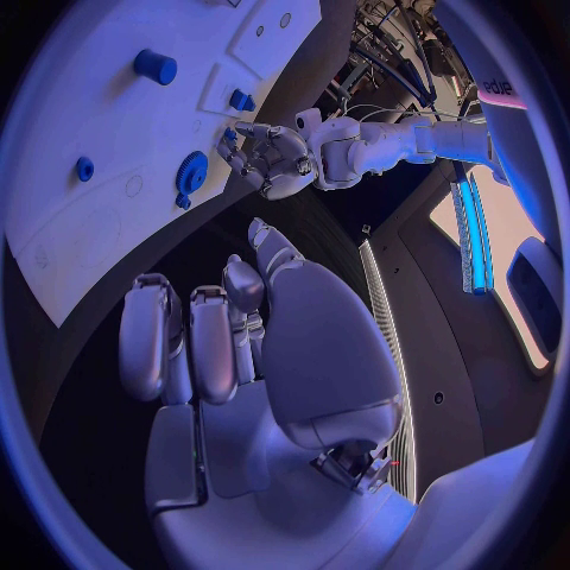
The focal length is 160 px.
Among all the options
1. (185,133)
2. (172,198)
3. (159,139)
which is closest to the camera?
(159,139)

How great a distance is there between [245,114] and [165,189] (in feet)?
0.58

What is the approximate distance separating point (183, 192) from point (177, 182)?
0.063 feet

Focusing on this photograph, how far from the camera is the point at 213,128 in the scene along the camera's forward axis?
185mm

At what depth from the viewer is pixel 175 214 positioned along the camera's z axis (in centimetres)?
23.5

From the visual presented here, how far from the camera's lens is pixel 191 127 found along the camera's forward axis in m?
0.15

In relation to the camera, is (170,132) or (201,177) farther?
(201,177)

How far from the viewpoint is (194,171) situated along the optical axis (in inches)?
7.72

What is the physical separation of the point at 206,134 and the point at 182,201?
9.2 centimetres

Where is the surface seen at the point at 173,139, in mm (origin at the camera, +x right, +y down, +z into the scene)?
(-129, -140, 136)

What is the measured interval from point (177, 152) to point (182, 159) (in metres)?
0.02

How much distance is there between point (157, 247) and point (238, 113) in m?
0.24

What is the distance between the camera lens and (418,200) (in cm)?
213.0

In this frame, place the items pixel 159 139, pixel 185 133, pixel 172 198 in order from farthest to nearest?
pixel 172 198 > pixel 185 133 > pixel 159 139

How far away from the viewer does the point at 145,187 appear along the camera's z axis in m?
0.14

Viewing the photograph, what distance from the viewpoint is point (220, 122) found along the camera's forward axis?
7.43 inches

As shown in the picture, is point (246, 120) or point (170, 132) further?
point (246, 120)

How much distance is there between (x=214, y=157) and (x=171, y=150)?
0.11 meters

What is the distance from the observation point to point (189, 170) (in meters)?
0.19

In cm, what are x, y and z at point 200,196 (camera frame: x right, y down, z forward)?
(-16.6, -14.4, 28.5)

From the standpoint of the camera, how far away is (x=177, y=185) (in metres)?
0.19

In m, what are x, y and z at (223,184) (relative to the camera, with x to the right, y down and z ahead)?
(-0.140, -0.196, 0.349)

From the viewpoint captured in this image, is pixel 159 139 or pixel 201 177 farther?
pixel 201 177
